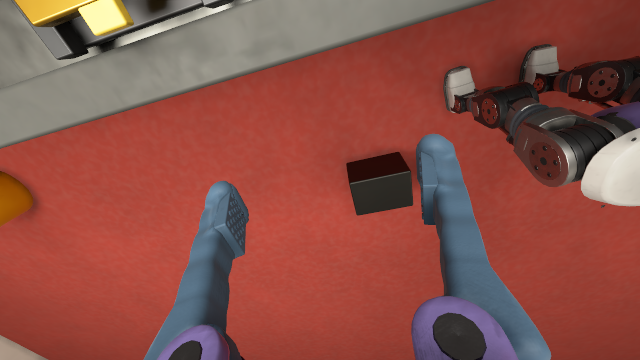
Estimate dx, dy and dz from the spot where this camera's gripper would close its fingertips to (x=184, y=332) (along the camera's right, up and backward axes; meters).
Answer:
(-0.040, -0.042, 0.072)

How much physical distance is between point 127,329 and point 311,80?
311.7 centimetres

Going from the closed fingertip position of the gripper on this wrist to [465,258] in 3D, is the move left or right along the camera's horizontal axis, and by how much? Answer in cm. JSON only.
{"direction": "right", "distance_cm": 3.7}

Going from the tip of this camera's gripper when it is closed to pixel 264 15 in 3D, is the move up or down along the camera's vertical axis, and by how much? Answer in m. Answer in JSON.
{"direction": "up", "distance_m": 0.132}

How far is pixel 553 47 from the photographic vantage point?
972mm

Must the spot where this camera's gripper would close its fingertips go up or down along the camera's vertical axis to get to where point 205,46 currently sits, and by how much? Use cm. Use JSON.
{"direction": "up", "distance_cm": 11.5}

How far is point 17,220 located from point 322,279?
2220 millimetres

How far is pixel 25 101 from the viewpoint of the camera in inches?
9.07

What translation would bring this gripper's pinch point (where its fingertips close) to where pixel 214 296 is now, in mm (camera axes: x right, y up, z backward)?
(-40, -41, 53)

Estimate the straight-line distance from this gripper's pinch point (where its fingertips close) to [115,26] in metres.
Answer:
0.196

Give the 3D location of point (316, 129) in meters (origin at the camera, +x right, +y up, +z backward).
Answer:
(-0.018, 0.266, -1.232)

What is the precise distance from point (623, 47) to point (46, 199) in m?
3.214

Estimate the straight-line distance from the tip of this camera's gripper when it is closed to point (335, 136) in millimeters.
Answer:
1141

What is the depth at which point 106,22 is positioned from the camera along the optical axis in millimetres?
173

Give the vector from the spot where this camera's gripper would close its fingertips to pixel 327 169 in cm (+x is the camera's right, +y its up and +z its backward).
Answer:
(4.1, 6.1, -122.3)

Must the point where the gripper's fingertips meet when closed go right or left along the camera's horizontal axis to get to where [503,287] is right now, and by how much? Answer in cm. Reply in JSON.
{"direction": "right", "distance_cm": 4.1}

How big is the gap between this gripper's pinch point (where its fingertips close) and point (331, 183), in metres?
1.276

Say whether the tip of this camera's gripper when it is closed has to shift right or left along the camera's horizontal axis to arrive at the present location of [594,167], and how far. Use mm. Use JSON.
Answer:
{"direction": "right", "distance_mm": 601}

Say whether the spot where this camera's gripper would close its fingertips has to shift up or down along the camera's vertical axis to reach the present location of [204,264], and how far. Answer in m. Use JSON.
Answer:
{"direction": "down", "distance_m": 0.032}

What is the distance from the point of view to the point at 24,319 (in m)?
2.374
